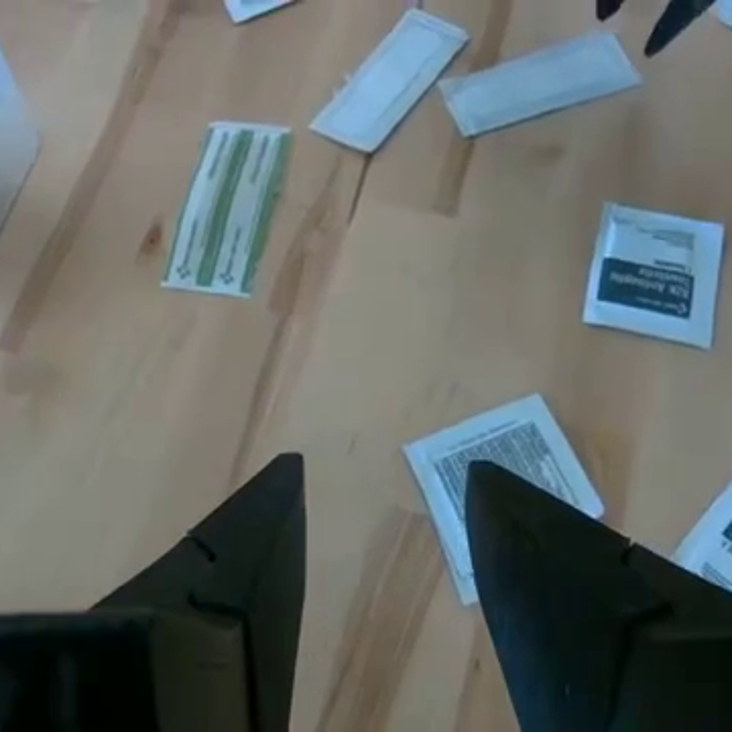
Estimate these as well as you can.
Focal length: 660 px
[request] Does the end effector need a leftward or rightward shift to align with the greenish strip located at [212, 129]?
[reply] Left, judging by the image.
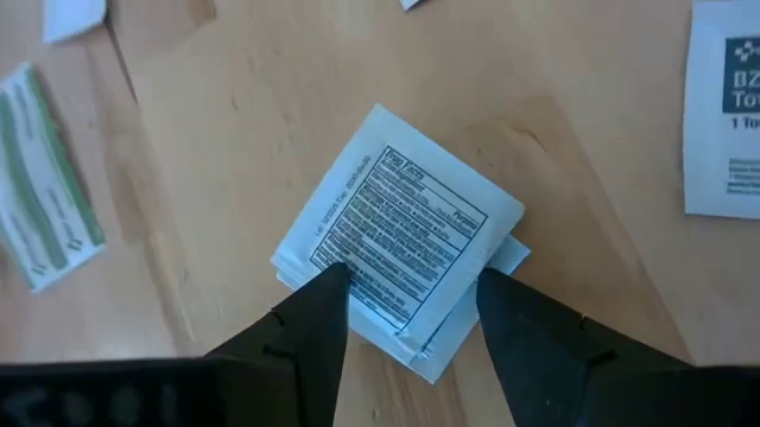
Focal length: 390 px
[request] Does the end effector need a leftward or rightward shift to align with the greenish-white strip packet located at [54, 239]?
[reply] Left, judging by the image.
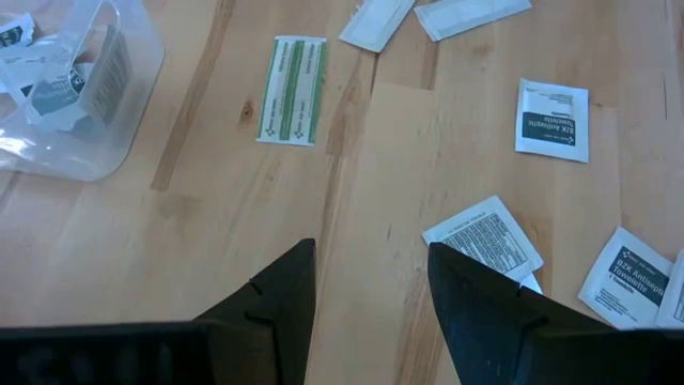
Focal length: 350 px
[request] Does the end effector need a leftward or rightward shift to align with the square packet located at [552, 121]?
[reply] Right, judging by the image.
